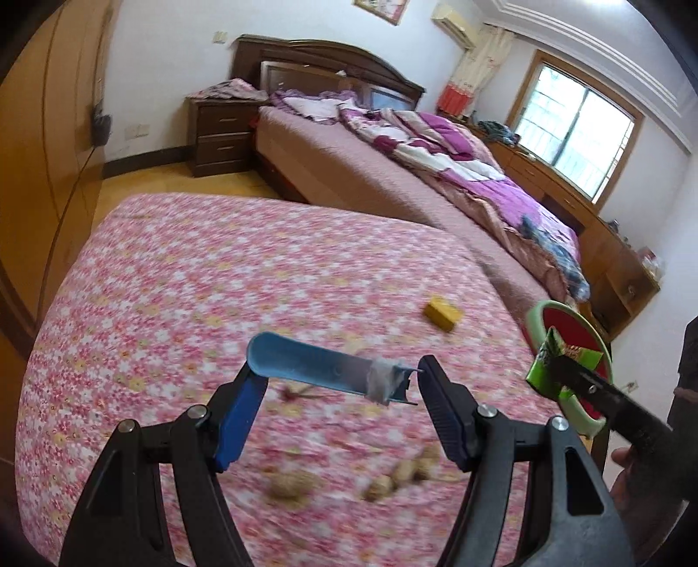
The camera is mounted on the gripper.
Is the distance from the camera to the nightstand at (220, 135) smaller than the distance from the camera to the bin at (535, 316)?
no

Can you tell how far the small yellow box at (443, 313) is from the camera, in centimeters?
approximately 27.2cm

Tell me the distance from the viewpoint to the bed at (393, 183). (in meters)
approximately 0.910m

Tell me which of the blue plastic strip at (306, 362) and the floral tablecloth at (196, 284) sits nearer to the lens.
the blue plastic strip

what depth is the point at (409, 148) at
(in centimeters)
approximately 110.0cm

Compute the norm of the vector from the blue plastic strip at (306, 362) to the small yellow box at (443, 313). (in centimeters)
approximately 20.4cm

